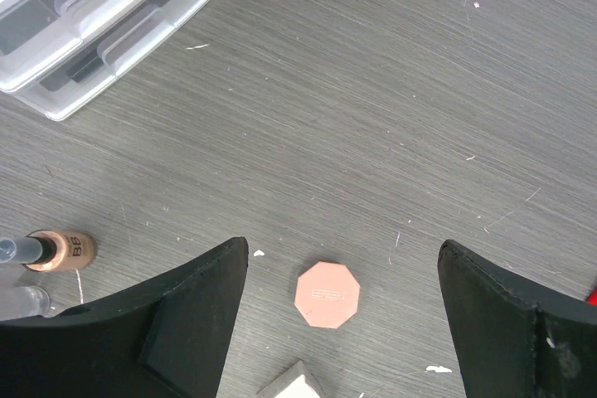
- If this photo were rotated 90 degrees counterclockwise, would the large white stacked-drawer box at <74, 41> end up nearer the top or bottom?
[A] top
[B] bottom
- [B]
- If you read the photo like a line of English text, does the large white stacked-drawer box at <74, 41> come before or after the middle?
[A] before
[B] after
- [A]
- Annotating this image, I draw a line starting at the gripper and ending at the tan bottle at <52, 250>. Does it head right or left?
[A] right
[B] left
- [B]
